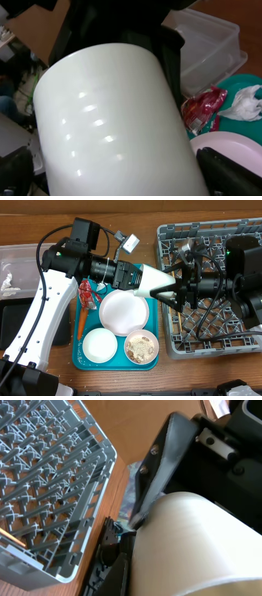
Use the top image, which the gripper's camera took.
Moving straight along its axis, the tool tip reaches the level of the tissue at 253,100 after 282 mm.
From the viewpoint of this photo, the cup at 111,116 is 71 mm away.
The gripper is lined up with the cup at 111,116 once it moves 1 mm to the left and 31 mm up.
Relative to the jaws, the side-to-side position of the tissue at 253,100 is 277 mm to the right.
